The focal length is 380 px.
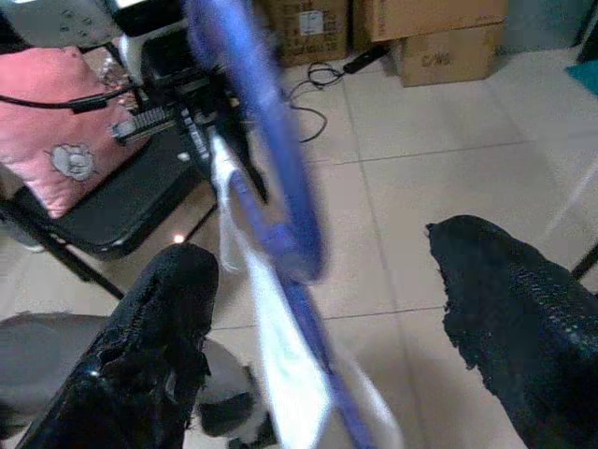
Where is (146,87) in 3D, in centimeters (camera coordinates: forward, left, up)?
(23.3, 9.6, 8.3)

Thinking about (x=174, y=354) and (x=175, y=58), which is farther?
(x=175, y=58)

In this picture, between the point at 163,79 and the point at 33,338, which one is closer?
the point at 163,79

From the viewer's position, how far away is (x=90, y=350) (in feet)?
0.211

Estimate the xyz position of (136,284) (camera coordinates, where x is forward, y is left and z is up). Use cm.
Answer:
(7.8, 3.4, -1.3)

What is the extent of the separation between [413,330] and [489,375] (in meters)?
0.876

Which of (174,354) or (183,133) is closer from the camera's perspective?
(174,354)

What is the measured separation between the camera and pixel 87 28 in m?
0.261

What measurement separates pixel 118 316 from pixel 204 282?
0.023 m

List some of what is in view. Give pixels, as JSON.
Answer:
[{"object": "blurred hook", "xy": [291, 168]}]

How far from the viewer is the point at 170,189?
2.600ft

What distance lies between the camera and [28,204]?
83.7 centimetres

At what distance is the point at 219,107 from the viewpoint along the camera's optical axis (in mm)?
227

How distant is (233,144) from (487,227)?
0.172m

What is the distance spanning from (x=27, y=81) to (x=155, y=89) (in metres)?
0.664

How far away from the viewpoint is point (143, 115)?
0.248 m

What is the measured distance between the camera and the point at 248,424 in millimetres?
537

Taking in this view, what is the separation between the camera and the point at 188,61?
21.0cm
